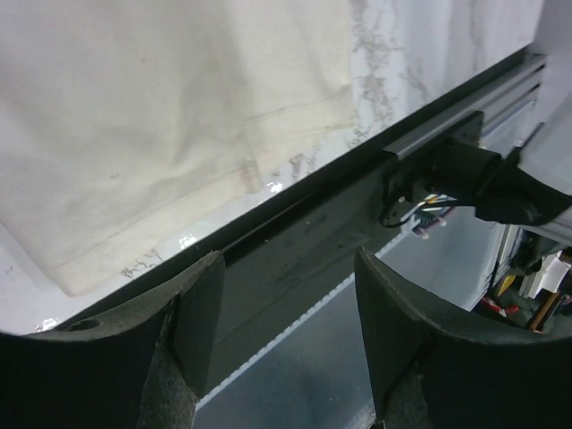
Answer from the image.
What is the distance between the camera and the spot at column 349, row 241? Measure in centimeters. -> 36.8 centimeters.
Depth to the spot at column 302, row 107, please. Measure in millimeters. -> Its depth is about 258 millimeters.
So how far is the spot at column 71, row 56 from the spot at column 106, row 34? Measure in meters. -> They're about 0.019 meters apart.
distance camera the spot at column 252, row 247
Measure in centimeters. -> 28.3 centimeters.
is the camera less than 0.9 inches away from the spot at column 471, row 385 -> Nope.
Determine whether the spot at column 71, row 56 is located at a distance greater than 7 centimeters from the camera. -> Yep.
